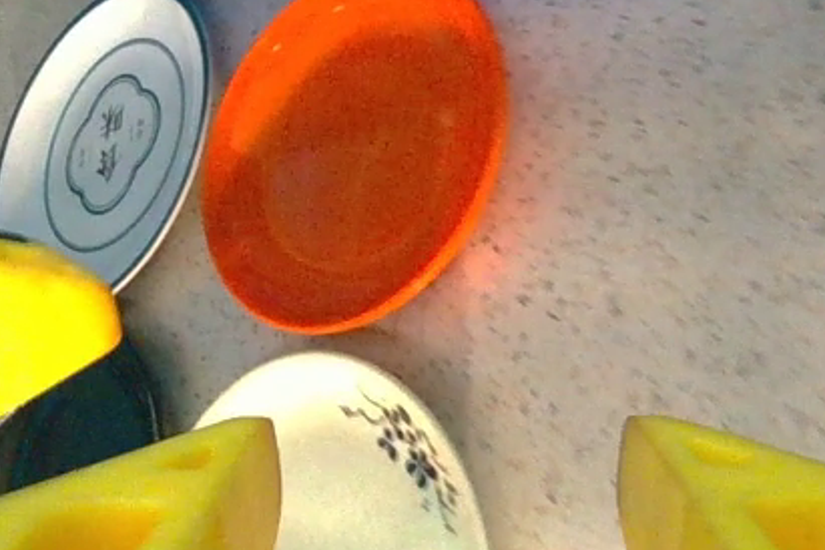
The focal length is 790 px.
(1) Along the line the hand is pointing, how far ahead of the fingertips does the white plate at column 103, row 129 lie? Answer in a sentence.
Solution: Counting only the direction the gripper points, the white plate at column 103, row 129 is ahead of the jaw tips by 12.6 inches.
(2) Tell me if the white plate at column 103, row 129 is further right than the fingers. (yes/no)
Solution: No
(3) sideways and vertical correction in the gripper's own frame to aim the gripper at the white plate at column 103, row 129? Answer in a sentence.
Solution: The sideways and vertical offset from the gripper's axis to the white plate at column 103, row 129 is 7.2 inches left and 3.8 inches down.
